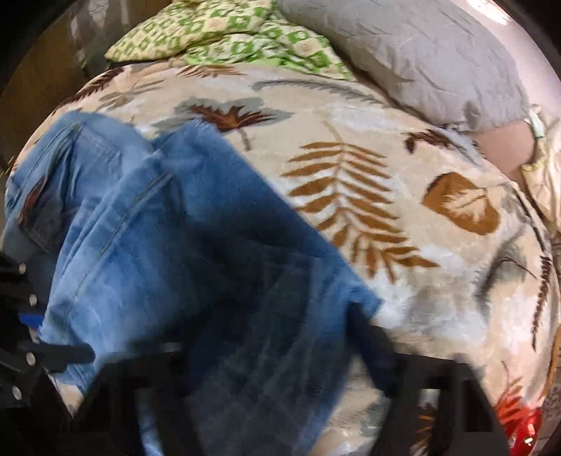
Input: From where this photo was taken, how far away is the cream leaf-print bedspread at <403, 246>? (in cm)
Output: 15.8 cm
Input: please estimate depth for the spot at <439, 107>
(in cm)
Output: 21.4 cm
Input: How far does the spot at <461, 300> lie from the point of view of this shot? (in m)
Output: 0.112 m
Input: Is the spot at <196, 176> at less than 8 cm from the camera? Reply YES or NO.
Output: NO
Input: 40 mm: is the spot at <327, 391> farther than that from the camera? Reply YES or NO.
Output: YES
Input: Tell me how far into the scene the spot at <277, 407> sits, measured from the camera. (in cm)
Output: 8.1 cm
